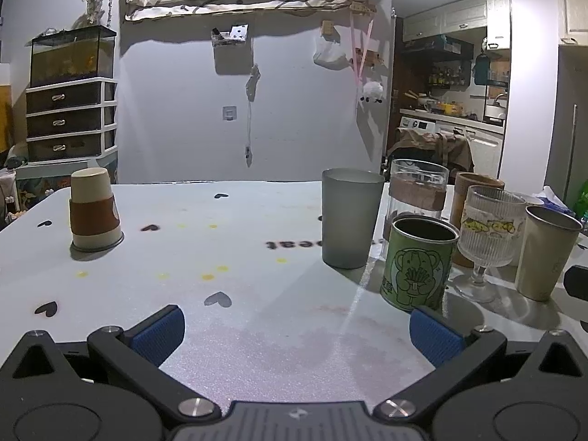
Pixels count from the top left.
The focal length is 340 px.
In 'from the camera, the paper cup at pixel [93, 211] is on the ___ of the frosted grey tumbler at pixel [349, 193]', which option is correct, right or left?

left

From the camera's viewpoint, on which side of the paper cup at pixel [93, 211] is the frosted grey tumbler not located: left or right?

left

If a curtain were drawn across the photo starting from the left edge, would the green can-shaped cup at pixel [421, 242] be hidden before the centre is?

no

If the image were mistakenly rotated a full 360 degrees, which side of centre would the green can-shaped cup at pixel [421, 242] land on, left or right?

right

